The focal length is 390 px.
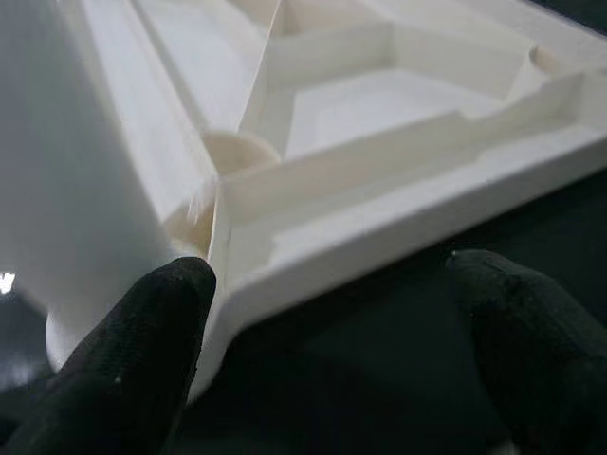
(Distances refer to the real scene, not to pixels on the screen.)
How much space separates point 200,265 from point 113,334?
26 mm

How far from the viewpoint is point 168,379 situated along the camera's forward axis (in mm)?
68

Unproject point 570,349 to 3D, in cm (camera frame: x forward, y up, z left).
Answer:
(6.1, -2.0, -4.2)

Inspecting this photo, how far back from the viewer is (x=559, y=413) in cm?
6.1

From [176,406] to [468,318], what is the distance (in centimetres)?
6.4

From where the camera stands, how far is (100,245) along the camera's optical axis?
7.8 centimetres

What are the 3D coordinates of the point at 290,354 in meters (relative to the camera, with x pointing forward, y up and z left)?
(0.133, -0.044, 0.005)

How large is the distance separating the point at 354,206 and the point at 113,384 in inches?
4.76

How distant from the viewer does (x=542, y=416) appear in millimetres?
64

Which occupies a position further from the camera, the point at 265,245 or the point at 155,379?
the point at 265,245

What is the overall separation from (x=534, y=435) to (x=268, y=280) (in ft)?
0.282

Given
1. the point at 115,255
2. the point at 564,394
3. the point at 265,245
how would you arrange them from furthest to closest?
the point at 265,245 > the point at 115,255 > the point at 564,394

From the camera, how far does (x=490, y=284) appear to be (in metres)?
0.081

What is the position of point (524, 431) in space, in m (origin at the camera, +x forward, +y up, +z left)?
(0.067, -0.036, -0.038)

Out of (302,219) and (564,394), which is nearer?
(564,394)

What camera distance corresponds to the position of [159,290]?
2.96 inches

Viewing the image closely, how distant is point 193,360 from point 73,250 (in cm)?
3.3

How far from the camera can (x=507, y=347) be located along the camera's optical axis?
0.072 meters

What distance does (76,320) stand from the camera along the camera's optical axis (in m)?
0.086

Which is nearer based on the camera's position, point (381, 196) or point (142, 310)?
point (142, 310)

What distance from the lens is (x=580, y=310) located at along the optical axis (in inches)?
2.65

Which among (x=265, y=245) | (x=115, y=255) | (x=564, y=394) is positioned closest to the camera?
(x=564, y=394)
